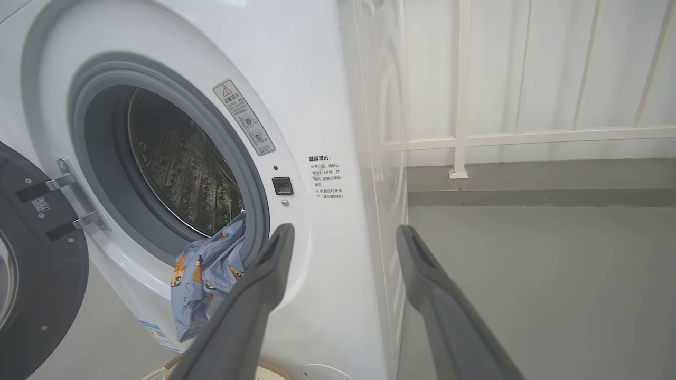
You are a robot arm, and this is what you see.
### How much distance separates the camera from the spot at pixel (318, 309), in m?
Approx. 0.368 m

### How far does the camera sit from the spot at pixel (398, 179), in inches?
Approx. 20.5 in

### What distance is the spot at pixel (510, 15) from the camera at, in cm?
Approx. 84.0 cm

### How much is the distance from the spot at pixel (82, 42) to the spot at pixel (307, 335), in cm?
Approx. 49.0 cm

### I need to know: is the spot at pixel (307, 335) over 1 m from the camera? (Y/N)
N

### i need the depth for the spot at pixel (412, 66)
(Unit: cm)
Approx. 100.3 cm

